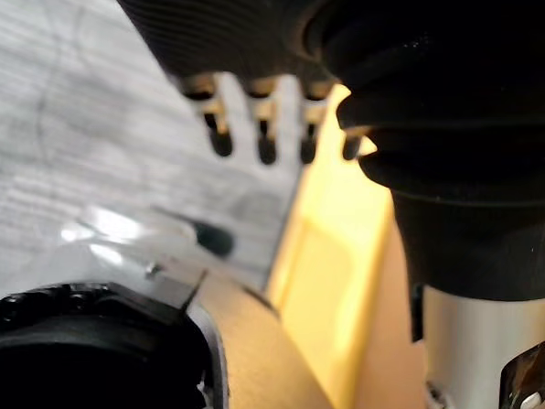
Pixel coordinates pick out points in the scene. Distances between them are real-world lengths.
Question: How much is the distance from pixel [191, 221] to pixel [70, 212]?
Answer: 210 mm

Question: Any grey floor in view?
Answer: yes

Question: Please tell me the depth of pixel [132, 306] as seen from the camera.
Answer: 101 mm

